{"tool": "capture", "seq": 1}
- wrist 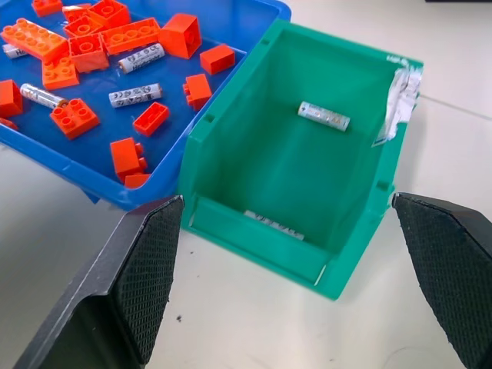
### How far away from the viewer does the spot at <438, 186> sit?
0.267 m.

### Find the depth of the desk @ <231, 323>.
0.200 m.

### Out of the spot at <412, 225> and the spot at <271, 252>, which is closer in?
The spot at <412, 225>.

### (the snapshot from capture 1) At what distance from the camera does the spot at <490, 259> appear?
0.062 m.

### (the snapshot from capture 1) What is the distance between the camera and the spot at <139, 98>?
0.280 m.

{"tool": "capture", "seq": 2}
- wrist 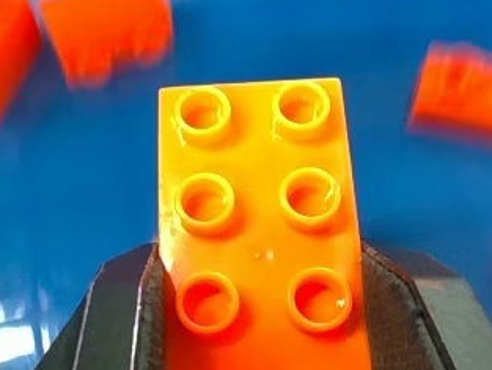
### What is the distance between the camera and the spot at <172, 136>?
0.106 m.

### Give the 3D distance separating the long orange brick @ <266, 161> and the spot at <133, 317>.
0.041 m.

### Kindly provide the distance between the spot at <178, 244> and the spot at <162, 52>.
0.103 m.

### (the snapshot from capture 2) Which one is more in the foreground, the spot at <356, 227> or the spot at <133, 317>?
The spot at <133, 317>.

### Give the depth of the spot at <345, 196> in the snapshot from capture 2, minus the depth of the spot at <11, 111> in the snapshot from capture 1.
-0.163 m.

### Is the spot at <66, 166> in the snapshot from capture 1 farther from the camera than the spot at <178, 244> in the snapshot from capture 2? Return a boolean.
True

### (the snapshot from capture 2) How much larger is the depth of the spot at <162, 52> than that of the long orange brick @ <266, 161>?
0.082 m.

